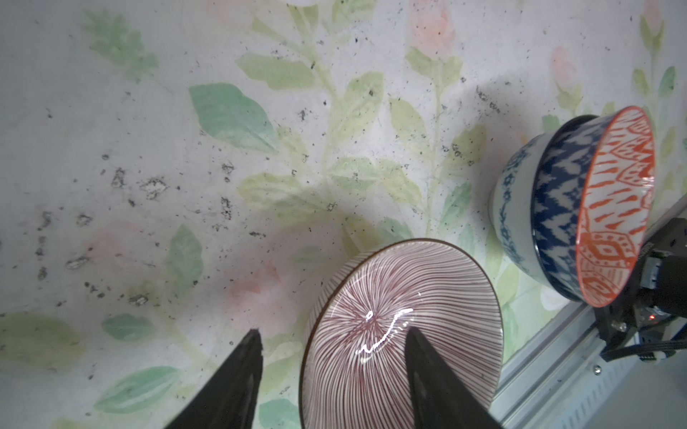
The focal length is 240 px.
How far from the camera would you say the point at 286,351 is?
155 mm

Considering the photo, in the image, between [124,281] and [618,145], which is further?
[618,145]

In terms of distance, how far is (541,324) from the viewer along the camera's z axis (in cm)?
23.7

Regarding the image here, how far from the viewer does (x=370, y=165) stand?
0.559 ft

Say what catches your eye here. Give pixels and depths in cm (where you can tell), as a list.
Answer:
- pink bowl [400, 334]
- desk [148, 111]: 12.7 cm
- orange bowl [617, 208]: 18.5 cm
- blue-and-white bowl [509, 208]: 16.1 cm

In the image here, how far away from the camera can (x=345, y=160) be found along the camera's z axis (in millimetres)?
164

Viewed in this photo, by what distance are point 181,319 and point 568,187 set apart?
224mm

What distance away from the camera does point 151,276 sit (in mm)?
130

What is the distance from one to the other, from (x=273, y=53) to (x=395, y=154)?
10.1 cm

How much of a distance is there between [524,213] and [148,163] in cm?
21.8

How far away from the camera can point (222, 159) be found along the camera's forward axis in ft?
0.457

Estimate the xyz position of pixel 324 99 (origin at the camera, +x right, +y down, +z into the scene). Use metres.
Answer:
(-0.007, -0.066, 0.158)

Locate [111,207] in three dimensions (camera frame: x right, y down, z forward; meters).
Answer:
(-0.114, 0.001, 0.123)

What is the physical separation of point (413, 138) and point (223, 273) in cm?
15.5

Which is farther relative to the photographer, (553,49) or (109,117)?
(553,49)

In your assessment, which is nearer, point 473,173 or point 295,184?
point 295,184

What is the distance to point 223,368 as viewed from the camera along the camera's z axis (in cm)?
7.3

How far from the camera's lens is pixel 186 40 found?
0.432ft
